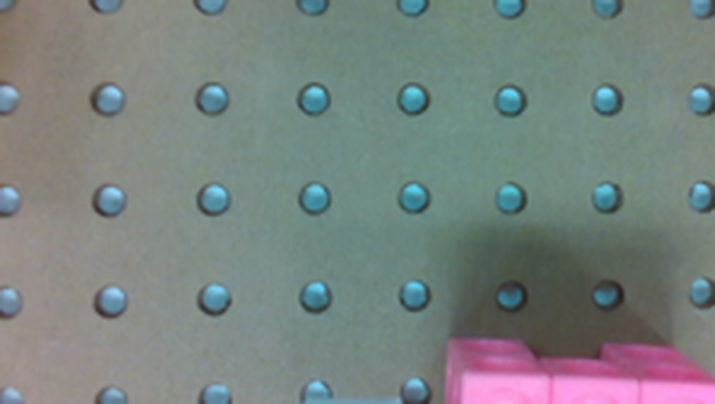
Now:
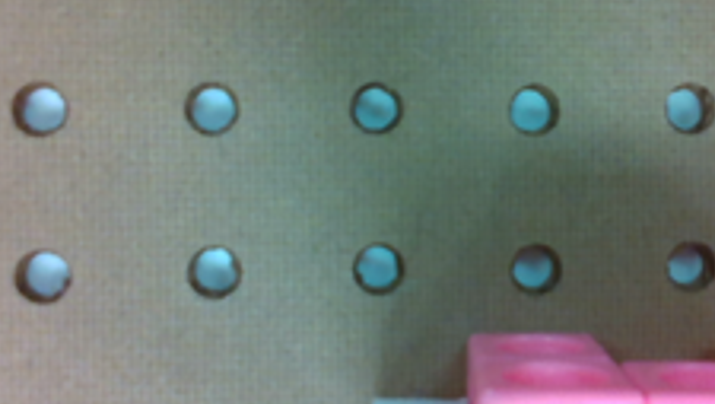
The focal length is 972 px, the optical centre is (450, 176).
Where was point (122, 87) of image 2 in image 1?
[262, 186]
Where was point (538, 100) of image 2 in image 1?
[514, 190]
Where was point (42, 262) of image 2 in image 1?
[212, 290]
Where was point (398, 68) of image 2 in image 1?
[428, 173]
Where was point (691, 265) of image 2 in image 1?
[608, 294]
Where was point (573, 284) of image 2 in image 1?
[534, 306]
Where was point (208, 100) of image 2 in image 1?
[312, 191]
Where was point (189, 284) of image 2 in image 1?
[300, 305]
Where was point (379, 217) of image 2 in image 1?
[415, 265]
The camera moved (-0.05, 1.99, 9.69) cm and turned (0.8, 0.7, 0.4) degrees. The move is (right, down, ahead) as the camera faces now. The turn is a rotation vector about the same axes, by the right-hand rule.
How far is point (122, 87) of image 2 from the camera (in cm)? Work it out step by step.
In image 1: (262, 186)
Lens distortion: small
Corrected for the turn = (262, 186) rotated by (-0.8, -0.7, -0.4) degrees = (250, 201)
Disparity in x = 250 - 122 = 128 px
Pixels from centre = 250 - 450 = -200 px
Depth = (focal length * move right - pixels from centre * move ahead) / disparity = (972 * (-0.05) - (-200) * 9.69) / 128 = (-48.6 - (-1938)) / 128 = 1889.4 / 128 = 14.8 cm
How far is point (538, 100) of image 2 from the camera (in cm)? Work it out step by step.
In image 1: (514, 190)
Lens distortion: small
Corrected for the turn = (514, 190) rotated by (-0.8, -0.7, -0.4) degrees = (502, 203)
Disparity in y = 203 - 100 = 103 px
Pixels from centre = 203 - 176 = 27 px
Depth = (focal length * move down - pixels from centre * move ahead) / disparity = (972 * 1.99 - 27 * 9.69) / 103 = (1934.28 - 261.63) / 103 = 1672.65 / 103 = 16.2 cm
